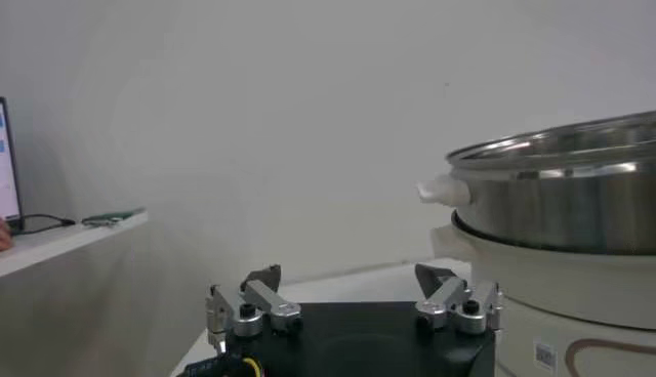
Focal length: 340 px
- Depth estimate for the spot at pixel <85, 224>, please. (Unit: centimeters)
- 49.9 centimeters
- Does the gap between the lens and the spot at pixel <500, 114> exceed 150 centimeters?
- no
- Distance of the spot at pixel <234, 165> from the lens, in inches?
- 26.6 inches
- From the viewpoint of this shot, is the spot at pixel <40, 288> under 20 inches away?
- no
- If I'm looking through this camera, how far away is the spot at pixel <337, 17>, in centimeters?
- 61.9 centimeters
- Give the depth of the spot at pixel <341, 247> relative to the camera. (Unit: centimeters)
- 68.1 centimeters
